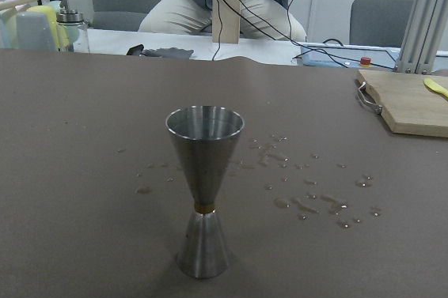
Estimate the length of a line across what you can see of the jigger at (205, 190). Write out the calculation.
Actual size ~ 12.4 cm
Edges: (205, 106), (205, 277)
Size in the image = 277 - 106 = 171 px
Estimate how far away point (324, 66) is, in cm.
103.5
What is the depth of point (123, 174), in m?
0.37
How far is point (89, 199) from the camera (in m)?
0.34
